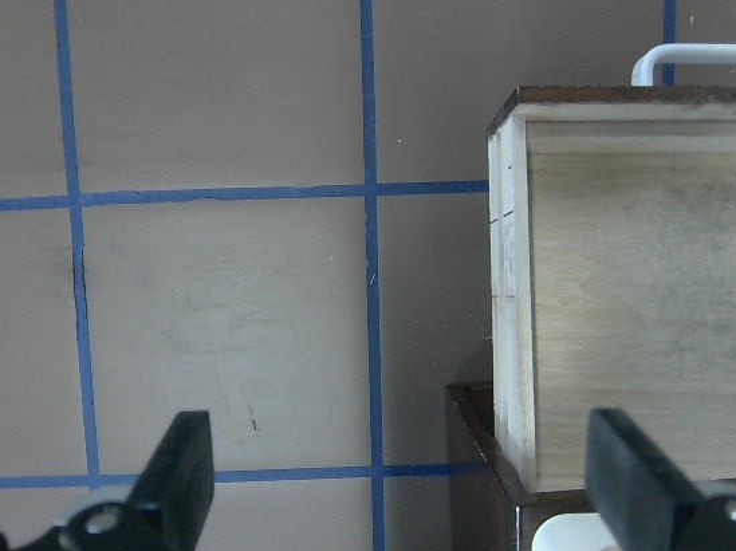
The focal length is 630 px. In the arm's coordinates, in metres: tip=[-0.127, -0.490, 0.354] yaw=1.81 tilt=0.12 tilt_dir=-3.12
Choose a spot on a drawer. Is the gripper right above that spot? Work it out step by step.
Drawer: pixel (638, 279)
Where the gripper would land: (366, 273)
Gap right in the picture ≈ 0.171 m
Gap up in the picture ≈ 0.007 m
Picture right, in the arm's axes = (cos(yaw), sin(yaw)) = (cos(1.81), sin(1.81)) = (-0.237, 0.972)
Picture up, in the arm's axes = (-sin(yaw), cos(yaw)) = (-0.972, -0.237)
Move = gap right × picture right + gap up × picture up = 0.171 × (-0.237, 0.972) + 0.007 × (-0.972, -0.237) = (-0.047, 0.165) m
Target = tip + move = (-0.127, -0.490) + (-0.047, 0.165) = (-0.174, -0.325) m
Distance to move = √((-0.047)² + 0.165²) = 0.172 m
Lined up (within 0.02 m)? 0.172 ≥ 0.02, so no
